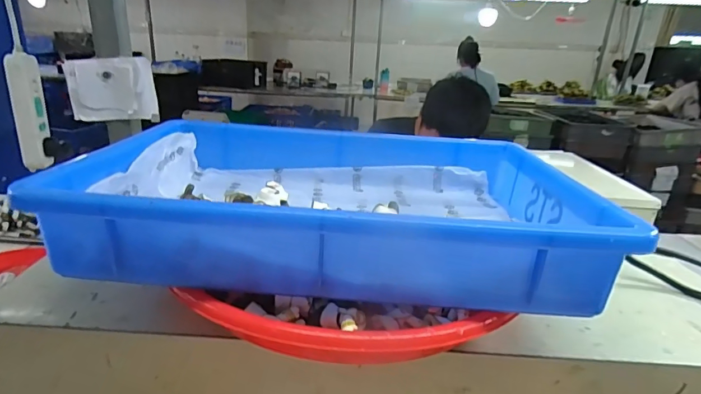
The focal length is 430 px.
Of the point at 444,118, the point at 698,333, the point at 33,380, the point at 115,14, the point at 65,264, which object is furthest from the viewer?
the point at 444,118

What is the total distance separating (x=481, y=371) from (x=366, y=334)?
0.346ft

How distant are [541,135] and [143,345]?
247.3cm

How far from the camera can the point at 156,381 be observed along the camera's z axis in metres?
0.285

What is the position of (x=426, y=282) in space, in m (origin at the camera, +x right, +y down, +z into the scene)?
(0.044, 0.050, 0.250)

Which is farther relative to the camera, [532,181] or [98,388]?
[532,181]

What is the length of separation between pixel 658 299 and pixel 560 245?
7.60 inches

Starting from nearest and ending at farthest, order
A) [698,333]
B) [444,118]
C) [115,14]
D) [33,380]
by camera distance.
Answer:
[33,380] → [698,333] → [115,14] → [444,118]

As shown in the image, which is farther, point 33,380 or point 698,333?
point 698,333

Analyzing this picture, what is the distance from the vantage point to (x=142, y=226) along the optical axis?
0.793 ft

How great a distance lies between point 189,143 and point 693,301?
1.522 feet

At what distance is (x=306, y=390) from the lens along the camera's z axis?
0.961 ft

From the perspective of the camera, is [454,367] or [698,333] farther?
[698,333]

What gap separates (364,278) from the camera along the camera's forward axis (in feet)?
0.829

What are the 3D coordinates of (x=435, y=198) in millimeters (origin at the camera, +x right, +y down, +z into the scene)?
(86, 2, 443)

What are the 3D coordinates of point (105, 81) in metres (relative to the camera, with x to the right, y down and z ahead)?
(-0.291, -0.136, 0.500)

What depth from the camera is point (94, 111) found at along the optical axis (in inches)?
19.65

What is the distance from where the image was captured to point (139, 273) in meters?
0.258

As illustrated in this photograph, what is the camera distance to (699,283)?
0.403m

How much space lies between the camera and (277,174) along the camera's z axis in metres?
0.459

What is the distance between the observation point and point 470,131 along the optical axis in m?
1.133

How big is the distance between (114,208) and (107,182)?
98mm

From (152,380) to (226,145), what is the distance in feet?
0.827
